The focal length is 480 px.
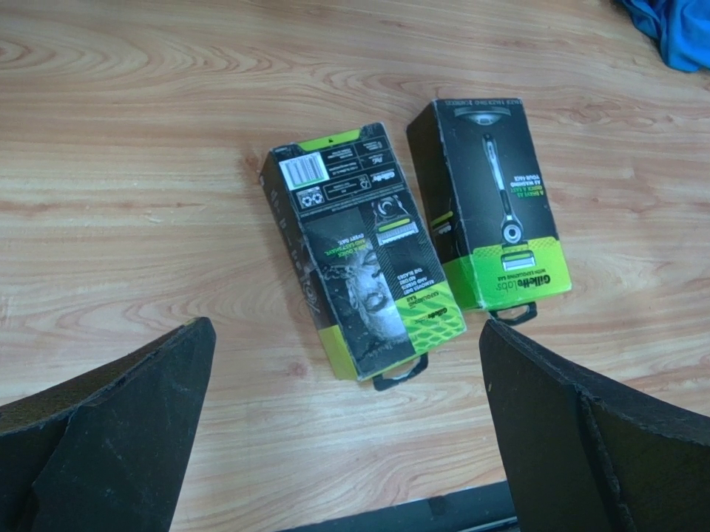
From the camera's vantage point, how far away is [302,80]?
43.3 centimetres

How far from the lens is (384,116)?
1.490ft

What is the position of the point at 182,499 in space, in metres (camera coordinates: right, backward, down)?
(-0.121, -0.331, 0.164)

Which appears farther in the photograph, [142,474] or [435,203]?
[435,203]

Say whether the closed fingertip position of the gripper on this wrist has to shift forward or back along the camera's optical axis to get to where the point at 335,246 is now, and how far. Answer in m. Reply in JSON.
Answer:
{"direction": "forward", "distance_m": 0.204}

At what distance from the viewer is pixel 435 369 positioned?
0.418 metres

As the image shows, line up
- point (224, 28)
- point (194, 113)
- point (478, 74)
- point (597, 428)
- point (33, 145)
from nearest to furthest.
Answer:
point (597, 428) < point (33, 145) < point (194, 113) < point (224, 28) < point (478, 74)

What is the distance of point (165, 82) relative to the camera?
0.389 meters

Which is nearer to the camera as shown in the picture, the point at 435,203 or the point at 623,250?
the point at 435,203

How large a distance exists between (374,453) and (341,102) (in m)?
0.308

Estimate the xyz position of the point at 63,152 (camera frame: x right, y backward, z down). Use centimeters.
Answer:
(-21.7, -35.2, -8.4)

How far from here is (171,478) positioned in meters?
0.114

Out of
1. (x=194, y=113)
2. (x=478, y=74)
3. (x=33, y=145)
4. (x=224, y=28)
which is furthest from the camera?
(x=478, y=74)

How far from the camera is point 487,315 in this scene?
446mm

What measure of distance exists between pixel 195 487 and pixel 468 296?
25.3 cm

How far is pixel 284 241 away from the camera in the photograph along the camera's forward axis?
0.387 metres

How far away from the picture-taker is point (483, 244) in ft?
1.306

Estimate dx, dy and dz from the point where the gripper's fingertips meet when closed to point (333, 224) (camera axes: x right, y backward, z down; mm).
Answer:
(-13, -206, -51)

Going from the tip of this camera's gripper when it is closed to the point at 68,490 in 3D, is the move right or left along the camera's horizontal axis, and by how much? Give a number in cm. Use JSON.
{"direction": "left", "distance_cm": 4.1}

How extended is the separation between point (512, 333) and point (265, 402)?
273mm

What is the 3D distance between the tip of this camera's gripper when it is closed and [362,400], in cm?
25.7

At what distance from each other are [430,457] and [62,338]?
297 millimetres

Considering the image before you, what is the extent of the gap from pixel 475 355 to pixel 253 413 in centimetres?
20.3

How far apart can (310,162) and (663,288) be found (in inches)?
16.71

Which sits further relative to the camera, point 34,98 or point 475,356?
point 475,356

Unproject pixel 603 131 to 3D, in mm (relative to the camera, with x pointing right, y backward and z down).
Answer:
(283, -549, -153)

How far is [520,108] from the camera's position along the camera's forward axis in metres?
0.440
